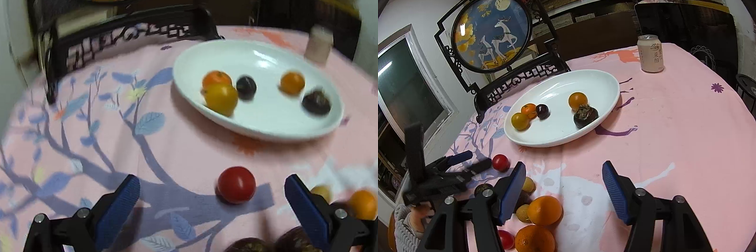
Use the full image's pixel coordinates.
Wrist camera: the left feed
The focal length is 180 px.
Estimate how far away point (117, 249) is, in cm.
10.3
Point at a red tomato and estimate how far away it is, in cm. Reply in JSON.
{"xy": [236, 185], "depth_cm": 13.1}
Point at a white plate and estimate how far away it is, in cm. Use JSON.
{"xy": [270, 123], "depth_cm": 21.2}
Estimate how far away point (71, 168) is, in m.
0.150
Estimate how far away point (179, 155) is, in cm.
17.4
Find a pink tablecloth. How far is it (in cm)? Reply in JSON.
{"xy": [109, 120], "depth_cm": 20.1}
